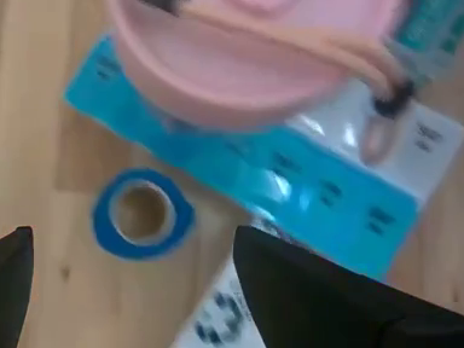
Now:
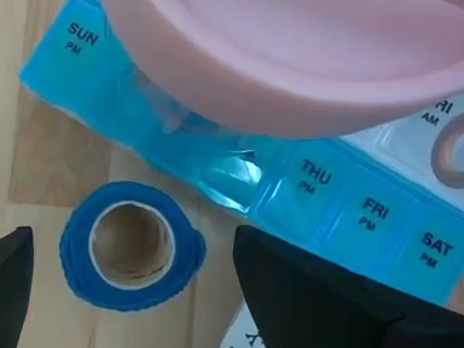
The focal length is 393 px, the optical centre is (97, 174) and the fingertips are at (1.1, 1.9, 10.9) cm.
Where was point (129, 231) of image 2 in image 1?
[142, 204]
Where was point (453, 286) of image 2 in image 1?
[396, 252]
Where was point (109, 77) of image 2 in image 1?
[128, 95]
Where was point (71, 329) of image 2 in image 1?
[100, 281]
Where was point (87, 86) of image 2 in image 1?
[113, 101]
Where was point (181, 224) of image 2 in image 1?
[178, 199]
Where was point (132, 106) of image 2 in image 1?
[144, 115]
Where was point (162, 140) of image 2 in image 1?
[166, 140]
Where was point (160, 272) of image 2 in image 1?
[165, 233]
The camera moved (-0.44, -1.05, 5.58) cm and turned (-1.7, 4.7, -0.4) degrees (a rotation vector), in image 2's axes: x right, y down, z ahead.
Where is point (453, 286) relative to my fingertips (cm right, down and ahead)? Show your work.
Same point in image 1: (396, 252)
Lens distortion: small
Without the rotation = (396, 252) rotated by (1.7, -4.7, 0.4) degrees = (346, 238)
Parallax in x = 346 − 453 = -107 px
Pixels from centre = 346 − 97 = 249 px
Depth = (focal length × move right − pixels from centre × move ahead) / parallax = (393 × (-0.44) − 249 × 5.58) / (-107) = (-172.92 − 1389.42) / (-107) = -1562.34 / (-107) = 14.6 cm
Right of the camera ≈ 13.4 cm
Down from the camera ≈ 4.2 cm
Offset = (right, down, depth) − fingertips = (13.4, 4.2, 14.6) − (1.1, 1.9, 10.9) = (12.3, 2.3, 3.7) cm
Would closing now pinch that exact spot? no
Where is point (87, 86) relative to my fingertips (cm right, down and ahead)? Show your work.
Same point in image 1: (113, 101)
Lens distortion: small
Without the rotation = (113, 101) rotated by (1.7, -4.7, 0.4) degrees = (81, 89)
Parallax in x = 81 − 87 = -6 px, too small to triangulate
Depth by eye ≈ 15.5 cm
Right of the camera = (x − centre x) × depth / focal length = (87 − 97) × 15.5 / 393 = -0.4 cm
Down from the camera = (y − centre y) × depth / focal length = (86 − 174) × 15.5 / 393 = -3.5 cm
Offset = (right, down, depth) − fingertips = (-0.4, -3.5, 15.5) − (1.1, 1.9, 10.9) = (-1.5, -5.4, 4.6) cm
Would closing now pinch that exact spot? no
